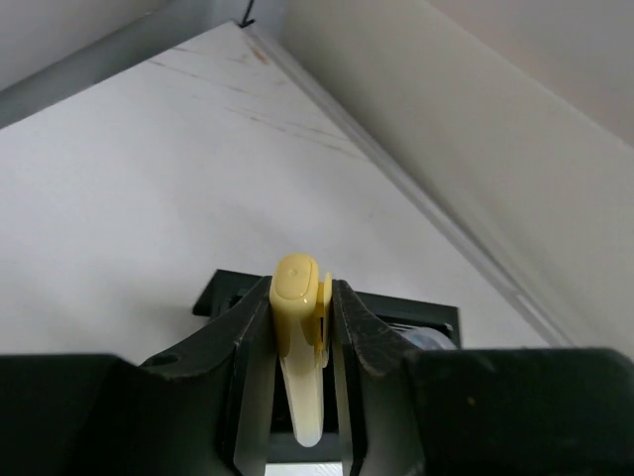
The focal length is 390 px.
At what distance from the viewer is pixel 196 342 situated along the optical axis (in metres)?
0.09

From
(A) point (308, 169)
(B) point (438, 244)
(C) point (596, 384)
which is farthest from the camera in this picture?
(B) point (438, 244)

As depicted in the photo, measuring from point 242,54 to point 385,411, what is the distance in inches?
19.75

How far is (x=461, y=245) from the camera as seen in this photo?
515 millimetres

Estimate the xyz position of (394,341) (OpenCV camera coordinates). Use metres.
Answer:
(0.017, 0.022, 0.086)

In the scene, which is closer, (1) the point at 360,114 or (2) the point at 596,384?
(2) the point at 596,384

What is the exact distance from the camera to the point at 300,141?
461 mm

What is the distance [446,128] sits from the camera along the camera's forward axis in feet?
1.51

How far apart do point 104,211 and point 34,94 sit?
183 mm

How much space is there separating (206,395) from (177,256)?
1.055 ft

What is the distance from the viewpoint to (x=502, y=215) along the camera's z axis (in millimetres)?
488

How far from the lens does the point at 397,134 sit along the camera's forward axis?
51.8 cm

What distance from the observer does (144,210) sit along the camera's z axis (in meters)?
0.36

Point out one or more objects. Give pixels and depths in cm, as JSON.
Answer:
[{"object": "bluish-white roll", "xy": [428, 340], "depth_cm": 26.5}, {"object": "black organiser box", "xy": [396, 309], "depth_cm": 27.8}, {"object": "pale yellow bar", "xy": [297, 337], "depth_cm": 12.4}]

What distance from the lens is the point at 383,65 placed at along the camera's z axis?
468mm

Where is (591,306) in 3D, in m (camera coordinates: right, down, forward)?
(0.350, 0.081, 0.493)

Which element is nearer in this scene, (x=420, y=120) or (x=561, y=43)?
(x=561, y=43)

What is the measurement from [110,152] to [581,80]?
1.452 ft
